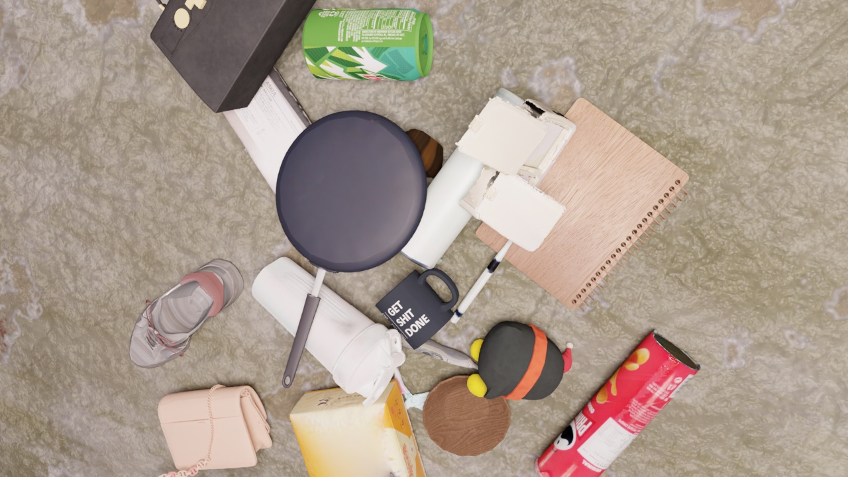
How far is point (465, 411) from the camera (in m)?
0.80
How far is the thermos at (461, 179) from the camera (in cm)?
73.7
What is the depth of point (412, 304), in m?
0.75
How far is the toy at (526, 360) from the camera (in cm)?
76.0
